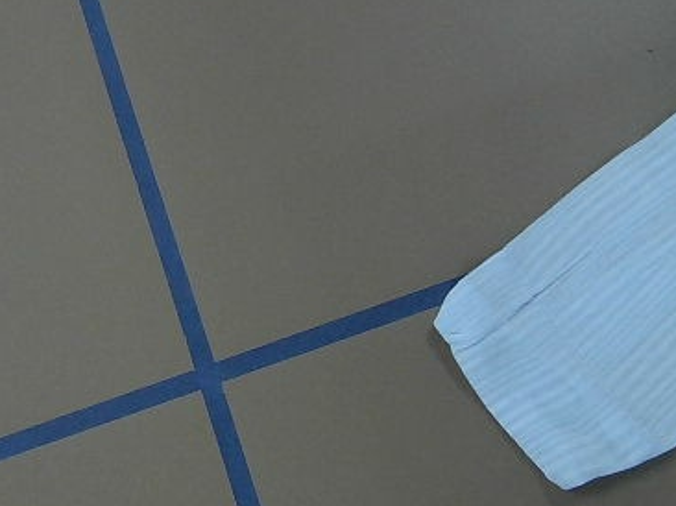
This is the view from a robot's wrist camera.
<question>Tell me how far into the scene pixel (111, 52) sits, measured from the camera.</question>
<answer>The distance between the lens and pixel (111, 52) is 0.442 m.</answer>
<question>Of pixel (222, 12) and pixel (590, 497), which is a longer way from the camera?</question>
<answer>Of pixel (222, 12) and pixel (590, 497), the more distant from the viewpoint is pixel (222, 12).</answer>
<question>Could you estimate how far pixel (115, 486) is from the camera?</question>
<answer>Relative to the camera, pixel (115, 486) sits at a depth of 0.388 m.</answer>
